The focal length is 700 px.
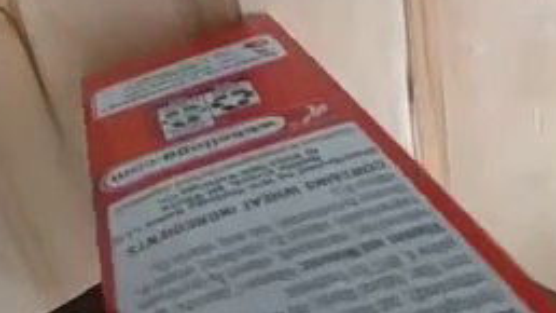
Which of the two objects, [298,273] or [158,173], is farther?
[158,173]

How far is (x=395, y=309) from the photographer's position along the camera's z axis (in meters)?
0.072

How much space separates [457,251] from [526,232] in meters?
0.135

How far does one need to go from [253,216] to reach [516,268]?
33mm

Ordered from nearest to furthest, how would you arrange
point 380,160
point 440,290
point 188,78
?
point 440,290 < point 380,160 < point 188,78

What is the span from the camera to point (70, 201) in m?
0.168

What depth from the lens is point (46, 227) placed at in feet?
0.556

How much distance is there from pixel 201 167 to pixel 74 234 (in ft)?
0.266

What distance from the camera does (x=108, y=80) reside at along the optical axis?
0.476ft

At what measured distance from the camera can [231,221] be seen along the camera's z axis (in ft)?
0.297

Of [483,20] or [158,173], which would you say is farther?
[483,20]

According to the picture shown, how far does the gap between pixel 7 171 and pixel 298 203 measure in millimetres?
96

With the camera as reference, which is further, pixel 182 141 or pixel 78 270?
pixel 78 270

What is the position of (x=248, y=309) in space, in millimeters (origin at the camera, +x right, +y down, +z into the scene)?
(-3, 17, 76)

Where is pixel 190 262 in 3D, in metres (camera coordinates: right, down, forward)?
(-0.011, 0.013, 0.085)

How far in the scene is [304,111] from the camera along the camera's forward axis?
112mm

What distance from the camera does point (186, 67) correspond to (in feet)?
0.457

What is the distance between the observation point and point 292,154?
101 mm

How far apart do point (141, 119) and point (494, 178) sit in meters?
0.107

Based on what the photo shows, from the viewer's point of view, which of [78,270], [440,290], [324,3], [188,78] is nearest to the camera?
[440,290]

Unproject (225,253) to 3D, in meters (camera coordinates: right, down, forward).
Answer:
(-0.006, 0.012, 0.085)

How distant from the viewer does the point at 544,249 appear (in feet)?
0.680

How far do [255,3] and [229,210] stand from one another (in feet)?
0.240
